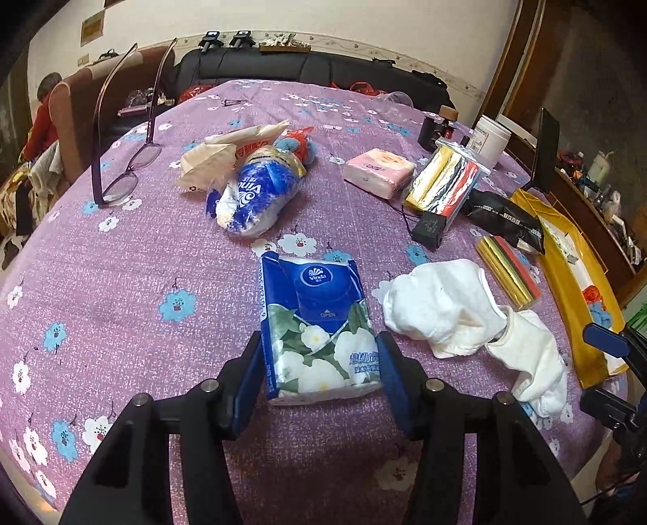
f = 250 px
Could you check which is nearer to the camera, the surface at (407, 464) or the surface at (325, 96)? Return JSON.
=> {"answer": "surface at (407, 464)"}
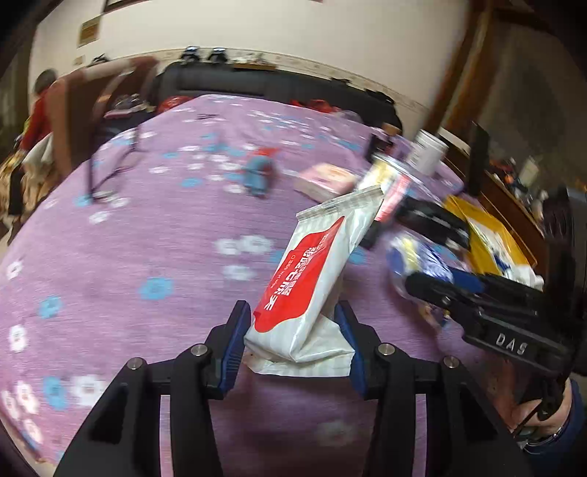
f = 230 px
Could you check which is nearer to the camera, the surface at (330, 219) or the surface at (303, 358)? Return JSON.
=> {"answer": "surface at (303, 358)"}
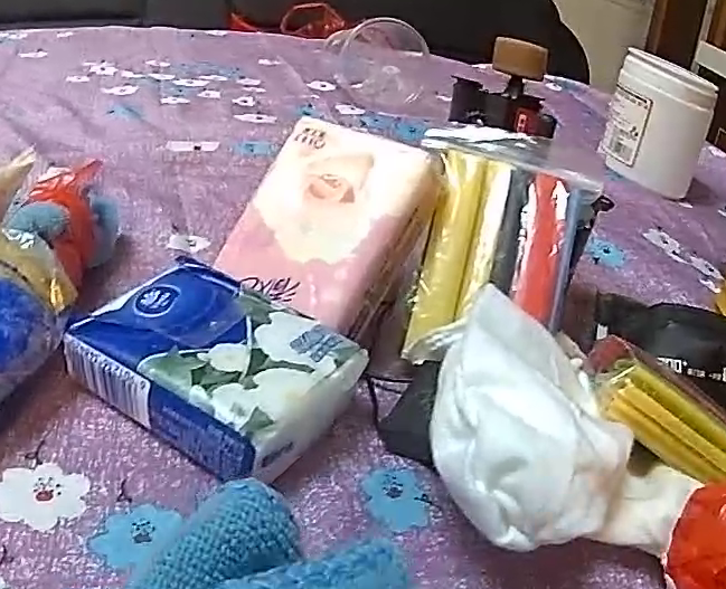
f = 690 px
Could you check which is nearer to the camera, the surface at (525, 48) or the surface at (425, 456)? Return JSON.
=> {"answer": "surface at (425, 456)"}
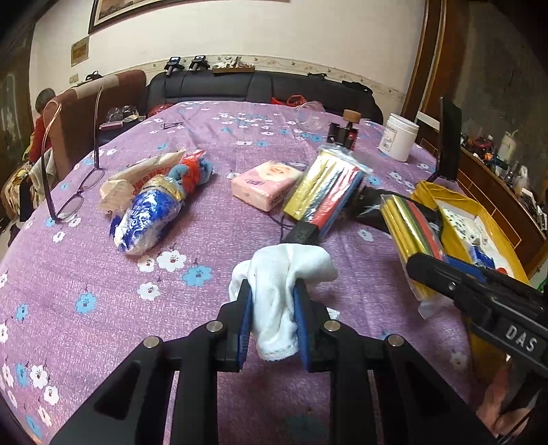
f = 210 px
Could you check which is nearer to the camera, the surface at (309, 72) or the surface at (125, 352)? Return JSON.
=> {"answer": "surface at (125, 352)"}
